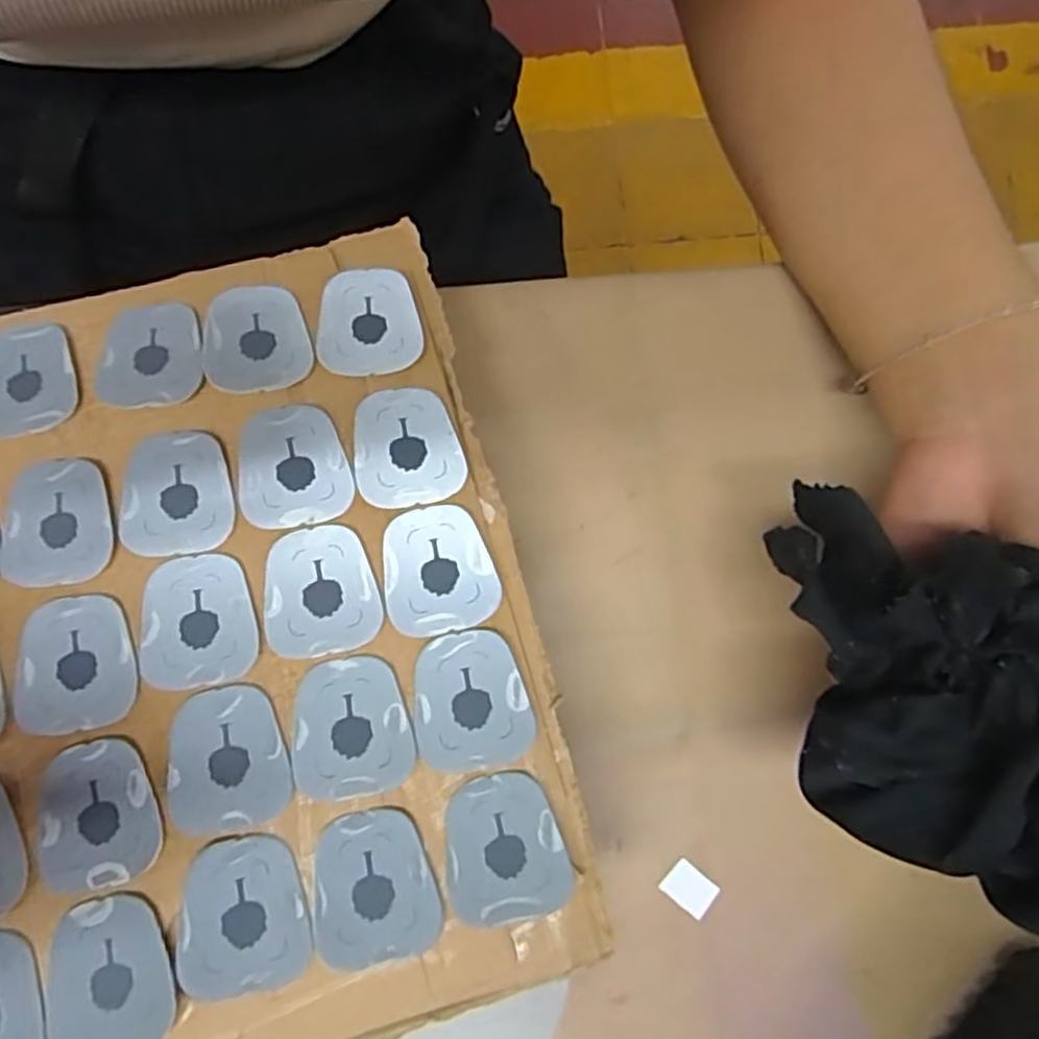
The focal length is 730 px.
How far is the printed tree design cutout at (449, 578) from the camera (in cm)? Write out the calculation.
Endpoints: (443, 504), (443, 634)
True size ≈ 4.0 cm
Size in the image = 634 - 504 = 130 px
Distance from the camera = focal length × true size / size in the image = 730 × 4.0 / 130 = 22.5 cm
